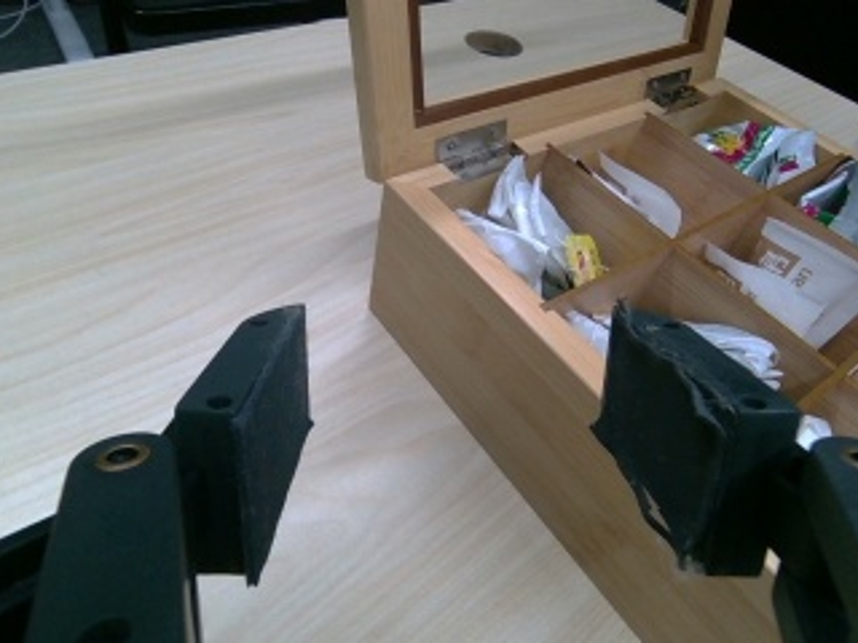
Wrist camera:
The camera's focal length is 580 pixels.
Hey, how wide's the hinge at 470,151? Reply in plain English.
The true width of the hinge at 470,151 is 19mm.
